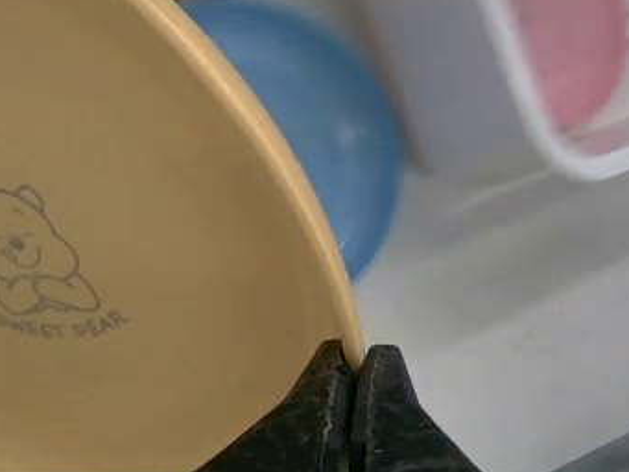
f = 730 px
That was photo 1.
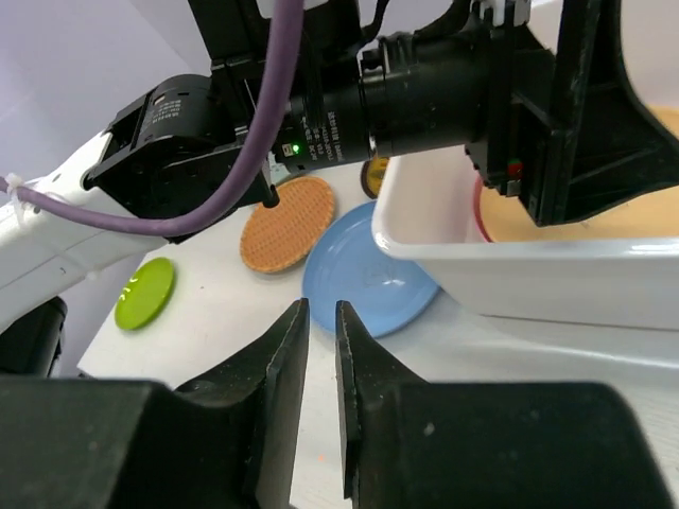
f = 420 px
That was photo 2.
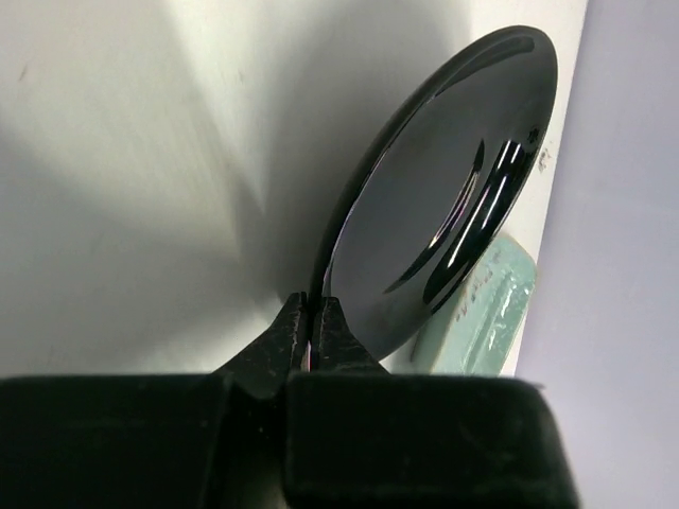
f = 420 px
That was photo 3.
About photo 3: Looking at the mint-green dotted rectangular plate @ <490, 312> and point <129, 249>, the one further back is the mint-green dotted rectangular plate @ <490, 312>.
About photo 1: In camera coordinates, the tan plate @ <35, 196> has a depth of 6.5 inches.
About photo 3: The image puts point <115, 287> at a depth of 4.2 inches.
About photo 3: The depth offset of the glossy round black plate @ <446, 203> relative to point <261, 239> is 2.4 inches.
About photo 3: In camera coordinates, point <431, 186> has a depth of 7.3 inches.
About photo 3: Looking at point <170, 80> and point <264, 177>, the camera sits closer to point <170, 80>.
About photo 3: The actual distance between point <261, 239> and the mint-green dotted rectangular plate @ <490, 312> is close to 12.0 inches.
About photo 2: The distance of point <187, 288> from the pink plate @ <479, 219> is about 20.6 inches.
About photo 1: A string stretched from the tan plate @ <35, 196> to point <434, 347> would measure 15.0 inches.
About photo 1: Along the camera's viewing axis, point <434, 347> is 19.9 inches out.
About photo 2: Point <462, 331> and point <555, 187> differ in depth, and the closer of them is point <555, 187>.
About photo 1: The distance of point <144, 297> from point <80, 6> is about 2.6 inches.
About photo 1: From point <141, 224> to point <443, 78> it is 11.6 inches.
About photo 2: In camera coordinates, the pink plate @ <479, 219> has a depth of 16.3 inches.
